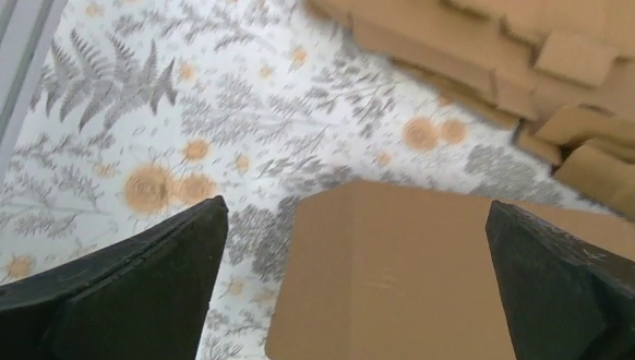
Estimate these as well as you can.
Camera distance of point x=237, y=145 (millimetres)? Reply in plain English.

The estimated depth of point x=237, y=145 from the camera is 472 mm.

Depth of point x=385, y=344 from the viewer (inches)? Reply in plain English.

The camera is separated from point x=385, y=344 by 13.1 in.

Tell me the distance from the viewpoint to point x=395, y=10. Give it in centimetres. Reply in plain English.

Looking through the camera, point x=395, y=10 is about 52.1 cm away.

